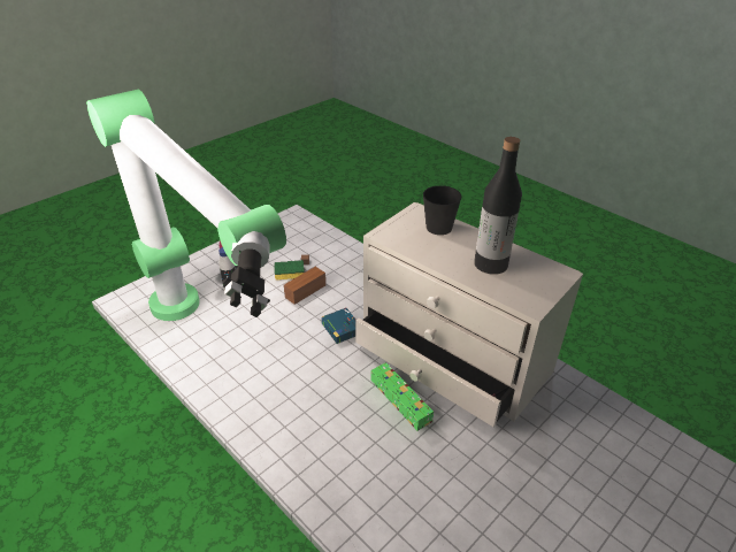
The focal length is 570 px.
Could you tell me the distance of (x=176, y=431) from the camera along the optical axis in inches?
93.61

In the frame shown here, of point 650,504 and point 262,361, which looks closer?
point 650,504

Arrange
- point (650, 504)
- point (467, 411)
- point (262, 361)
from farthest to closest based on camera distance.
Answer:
point (262, 361), point (467, 411), point (650, 504)

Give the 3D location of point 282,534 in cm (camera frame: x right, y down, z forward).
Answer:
(-30.4, 91.6, 203.9)

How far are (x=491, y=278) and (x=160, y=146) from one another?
2.576 ft

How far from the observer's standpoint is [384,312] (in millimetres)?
1454

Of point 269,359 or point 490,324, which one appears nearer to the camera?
point 490,324

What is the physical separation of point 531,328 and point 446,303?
20.0 cm

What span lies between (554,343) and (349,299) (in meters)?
0.607

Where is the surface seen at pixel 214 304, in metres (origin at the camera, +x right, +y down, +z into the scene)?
(-0.445, 0.082, 1.667)

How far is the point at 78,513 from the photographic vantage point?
6.882ft

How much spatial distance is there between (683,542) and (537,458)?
1.005 ft

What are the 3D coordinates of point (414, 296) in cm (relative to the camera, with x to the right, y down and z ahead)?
(10.9, 4.7, 134.6)

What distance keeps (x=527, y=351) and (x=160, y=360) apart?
922mm

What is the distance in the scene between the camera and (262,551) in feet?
6.533

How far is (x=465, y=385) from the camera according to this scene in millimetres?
1307

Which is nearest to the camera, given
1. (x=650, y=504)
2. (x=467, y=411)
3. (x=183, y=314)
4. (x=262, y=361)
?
(x=650, y=504)

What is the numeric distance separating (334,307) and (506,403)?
0.571 metres

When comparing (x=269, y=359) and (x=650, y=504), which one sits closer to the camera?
(x=650, y=504)

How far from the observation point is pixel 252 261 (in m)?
1.180

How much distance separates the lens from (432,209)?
1337 millimetres

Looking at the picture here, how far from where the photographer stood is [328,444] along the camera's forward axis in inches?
50.98

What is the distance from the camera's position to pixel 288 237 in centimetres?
193.3
